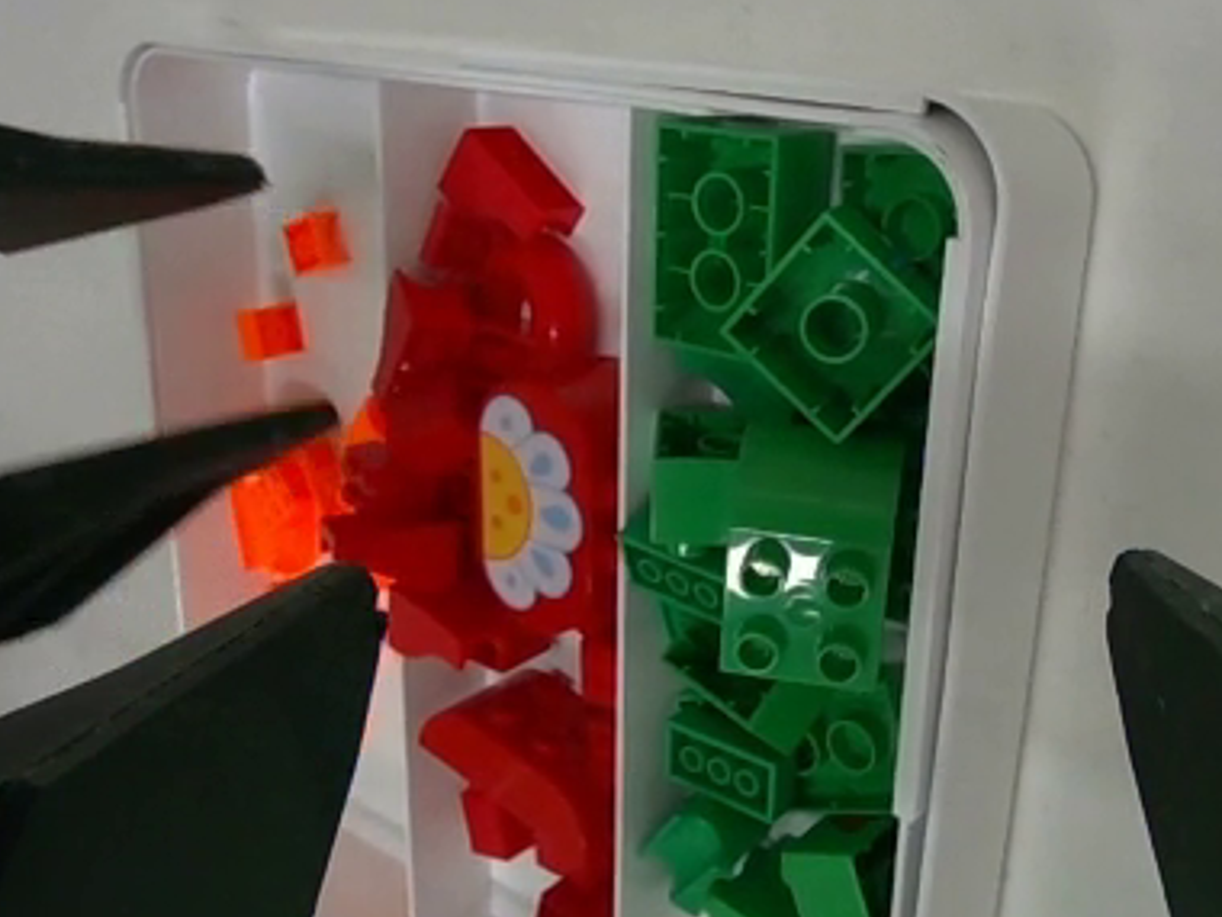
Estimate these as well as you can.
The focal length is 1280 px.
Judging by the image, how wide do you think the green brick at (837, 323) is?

3.2cm.

